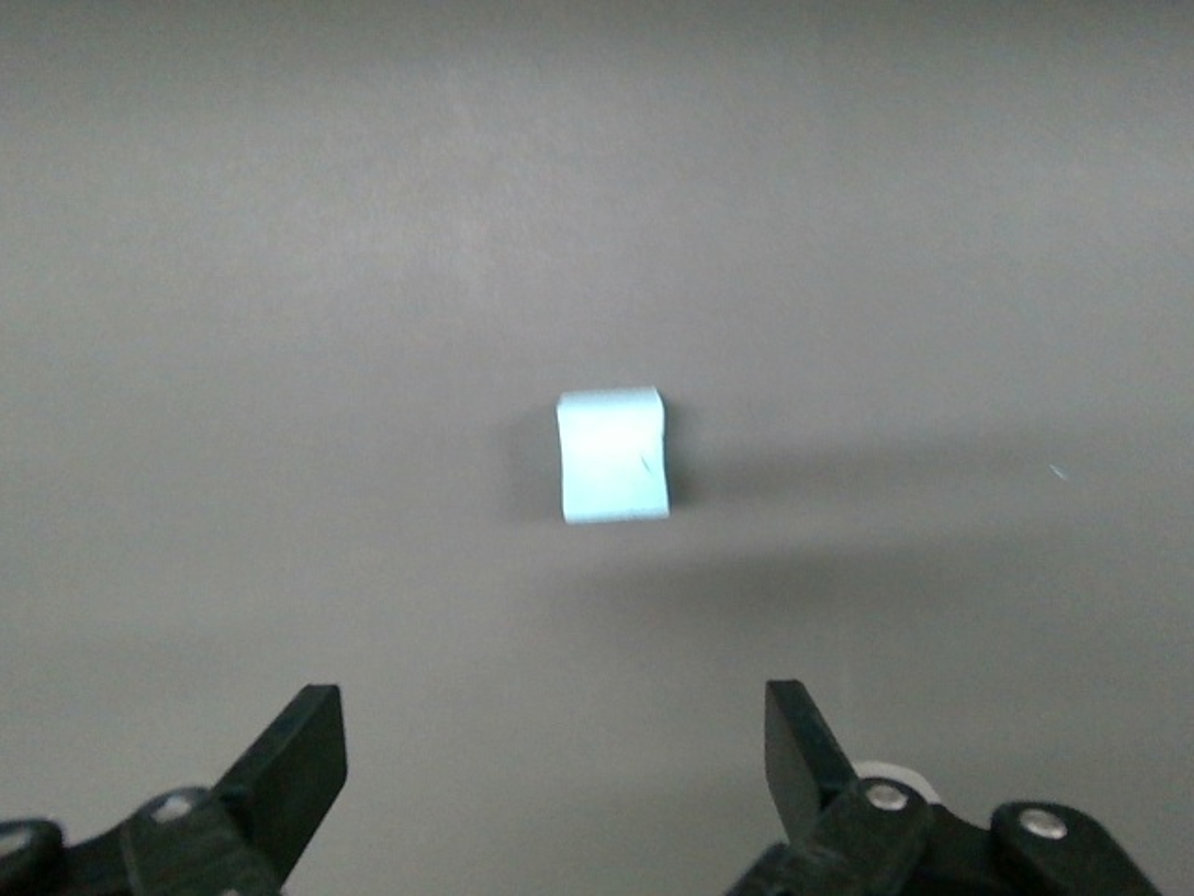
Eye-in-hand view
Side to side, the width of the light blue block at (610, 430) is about 5.5 cm.
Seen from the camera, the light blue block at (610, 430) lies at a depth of 38.7 cm.
